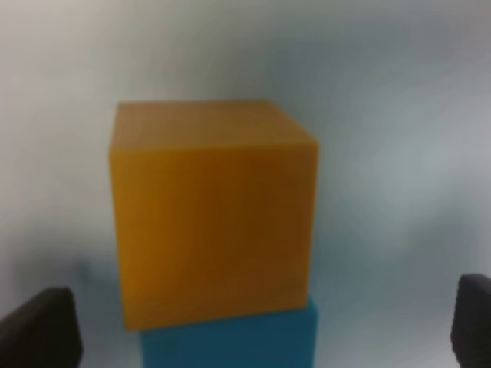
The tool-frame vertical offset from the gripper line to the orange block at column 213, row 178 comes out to 1.6 inches up.
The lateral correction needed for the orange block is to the left.
